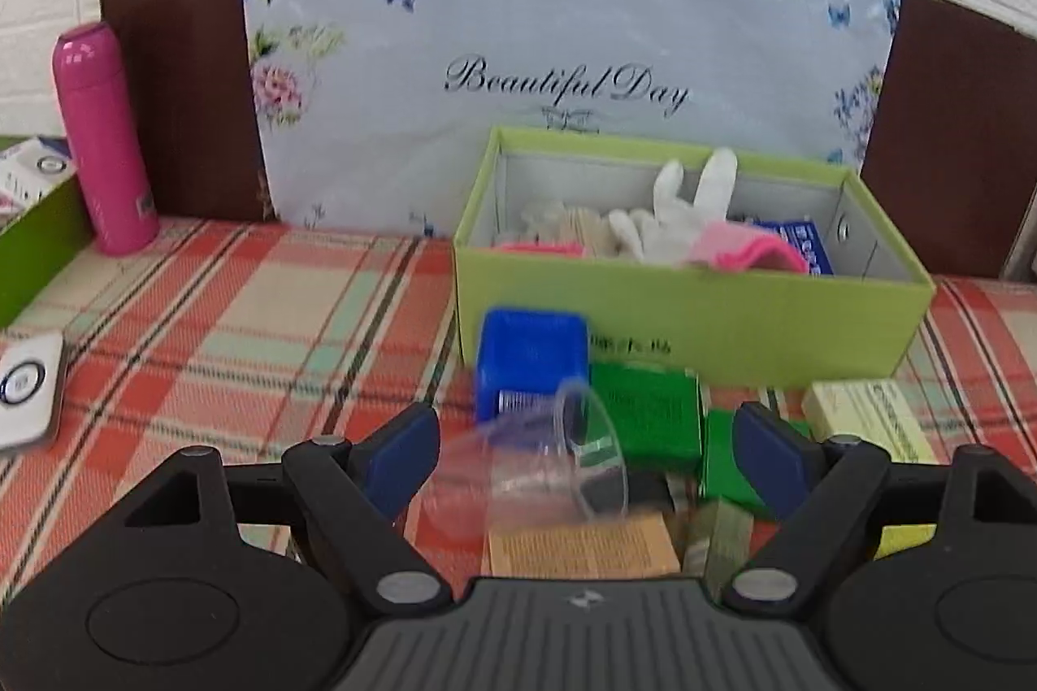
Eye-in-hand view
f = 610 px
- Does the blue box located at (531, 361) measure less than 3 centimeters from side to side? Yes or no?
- No.
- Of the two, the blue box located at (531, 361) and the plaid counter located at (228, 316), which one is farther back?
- The plaid counter.
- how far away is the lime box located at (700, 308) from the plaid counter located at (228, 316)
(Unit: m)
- Approximately 0.311 meters.
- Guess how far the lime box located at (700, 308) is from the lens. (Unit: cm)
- Approximately 32.3 centimeters.
